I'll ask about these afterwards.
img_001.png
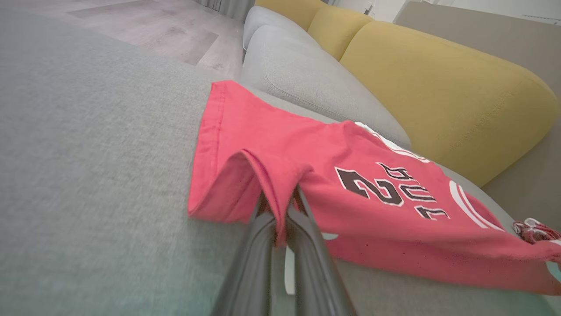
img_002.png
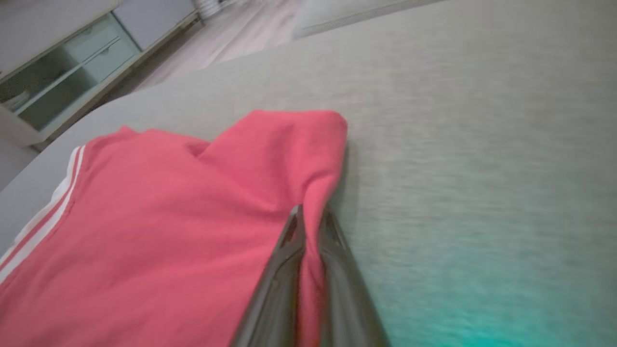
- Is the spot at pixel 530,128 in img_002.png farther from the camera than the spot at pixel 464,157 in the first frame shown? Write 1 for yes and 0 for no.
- 0
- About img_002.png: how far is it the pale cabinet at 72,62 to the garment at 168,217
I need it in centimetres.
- Approx. 220 cm
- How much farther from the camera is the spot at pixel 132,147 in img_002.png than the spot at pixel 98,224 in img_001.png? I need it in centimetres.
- 5 cm
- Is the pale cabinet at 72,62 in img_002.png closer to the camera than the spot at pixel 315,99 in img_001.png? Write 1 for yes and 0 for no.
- 0
